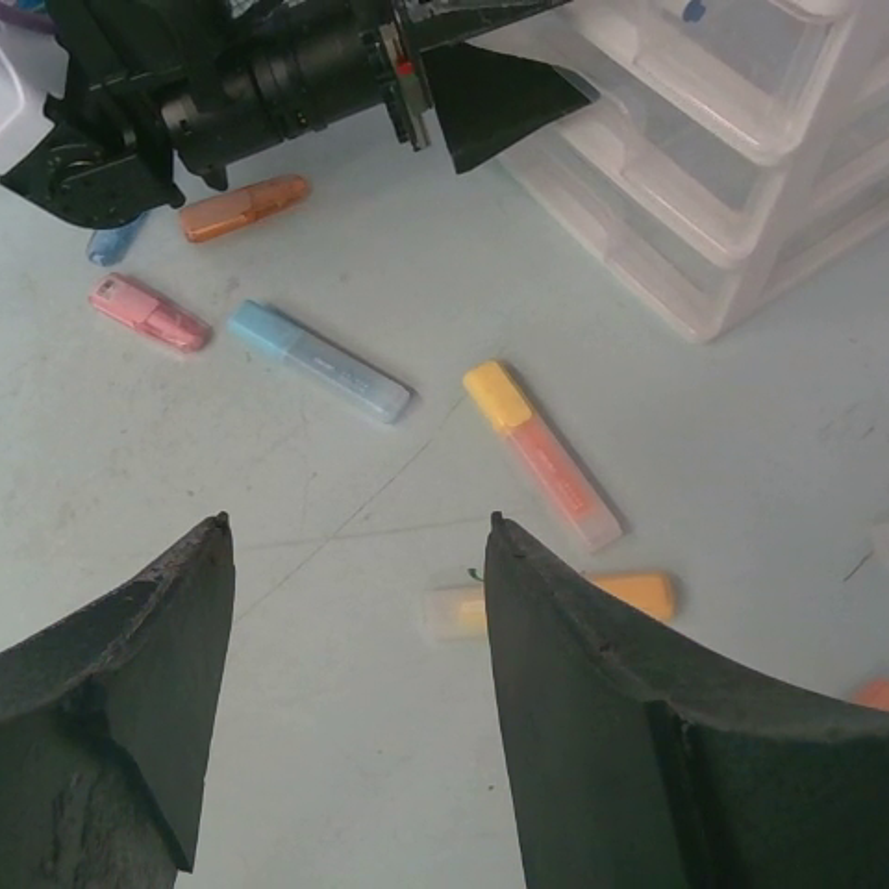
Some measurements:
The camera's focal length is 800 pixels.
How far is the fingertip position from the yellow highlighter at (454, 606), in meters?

0.244 meters

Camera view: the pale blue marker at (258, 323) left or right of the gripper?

left

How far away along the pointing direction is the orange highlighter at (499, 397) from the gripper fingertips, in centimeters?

20.2 centimeters

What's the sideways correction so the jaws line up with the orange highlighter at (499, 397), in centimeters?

right 7.2 centimeters

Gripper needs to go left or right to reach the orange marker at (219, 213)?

left

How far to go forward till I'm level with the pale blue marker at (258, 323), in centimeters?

26.5 centimeters

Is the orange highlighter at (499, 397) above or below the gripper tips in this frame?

above

